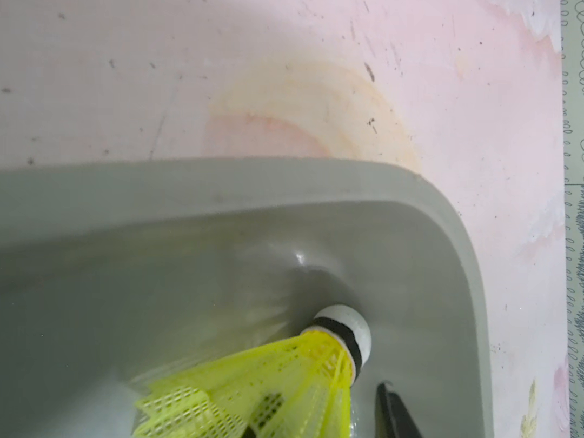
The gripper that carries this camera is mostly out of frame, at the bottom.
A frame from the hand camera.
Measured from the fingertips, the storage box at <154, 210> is 72 millimeters away.
